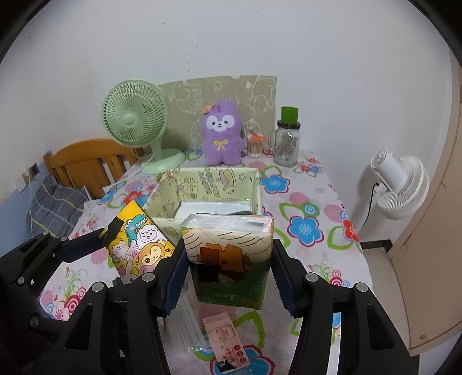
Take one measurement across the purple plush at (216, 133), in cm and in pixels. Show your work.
Actual size: about 12.2 cm
Opposite edges: (202, 134), (240, 132)
Size in the image = sqrt((240 - 202)^2 + (134 - 132)^2) = 38 px
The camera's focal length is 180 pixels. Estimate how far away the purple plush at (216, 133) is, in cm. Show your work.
Distance = focal length * actual size / size in the image = 180 * 12.2 / 38 = 57.8 cm
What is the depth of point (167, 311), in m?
0.063
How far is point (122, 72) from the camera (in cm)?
48.4
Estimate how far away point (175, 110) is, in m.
0.595
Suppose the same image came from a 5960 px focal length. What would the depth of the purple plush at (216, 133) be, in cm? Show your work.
Distance = focal length * actual size / size in the image = 5960 * 12.2 / 38 = 1913.5 cm
